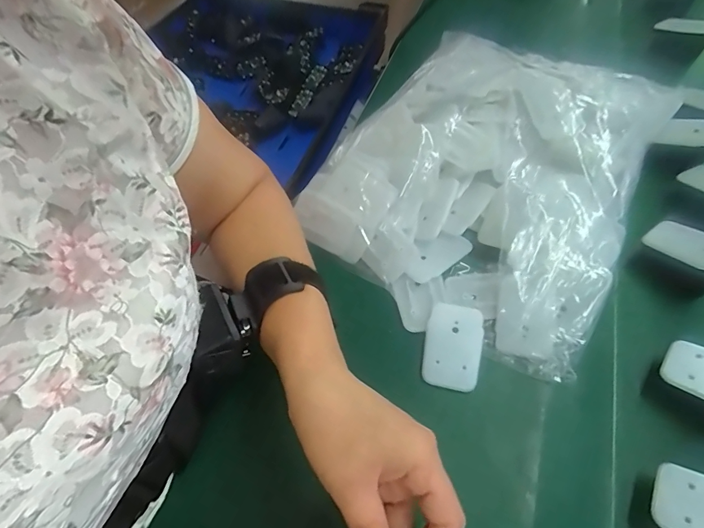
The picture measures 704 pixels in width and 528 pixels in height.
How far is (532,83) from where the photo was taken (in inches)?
15.51

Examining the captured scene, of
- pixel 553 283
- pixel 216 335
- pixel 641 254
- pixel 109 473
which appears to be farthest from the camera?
pixel 641 254

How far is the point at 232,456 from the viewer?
0.287 m

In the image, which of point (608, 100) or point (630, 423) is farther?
point (608, 100)

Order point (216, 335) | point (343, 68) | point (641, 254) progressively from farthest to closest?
point (343, 68) > point (641, 254) > point (216, 335)

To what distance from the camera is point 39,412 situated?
16.3cm

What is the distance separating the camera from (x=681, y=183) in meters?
0.390

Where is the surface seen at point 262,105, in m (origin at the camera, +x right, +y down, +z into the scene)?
(-0.168, -0.299, 0.770)

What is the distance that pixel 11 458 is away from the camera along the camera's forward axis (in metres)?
0.153

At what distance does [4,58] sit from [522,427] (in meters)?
0.346

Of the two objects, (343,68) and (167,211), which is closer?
(167,211)

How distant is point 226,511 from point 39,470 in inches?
6.10

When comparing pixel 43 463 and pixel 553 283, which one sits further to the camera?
pixel 553 283

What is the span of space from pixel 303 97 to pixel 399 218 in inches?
18.56

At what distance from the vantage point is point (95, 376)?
0.175 meters

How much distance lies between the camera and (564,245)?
0.326 meters

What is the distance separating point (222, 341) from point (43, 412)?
0.099 metres

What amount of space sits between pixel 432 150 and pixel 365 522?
292 millimetres

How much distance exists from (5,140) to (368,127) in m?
0.299

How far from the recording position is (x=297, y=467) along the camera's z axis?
0.925 feet

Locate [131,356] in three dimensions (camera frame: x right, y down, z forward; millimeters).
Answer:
(-97, 41, 182)

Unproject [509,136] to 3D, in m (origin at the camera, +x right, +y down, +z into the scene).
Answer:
(0.150, -0.121, 0.381)

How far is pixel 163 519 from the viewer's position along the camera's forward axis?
0.273 m
